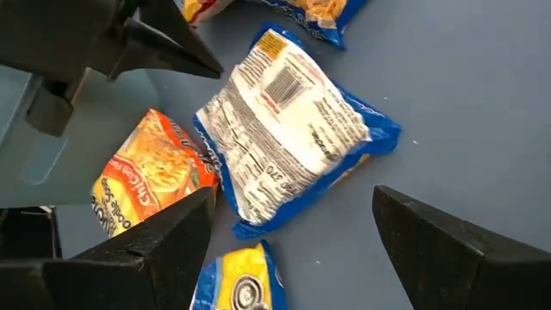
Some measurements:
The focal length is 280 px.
tool-frame move to the silvery-white packet located at (288, 129)	0 cm left, then 1 cm up, then 7 cm forward
the orange chicken packet located at (151, 176) left-right relation to gripper	Left
axial distance tip to the orange chicken packet located at (151, 176)	11 cm
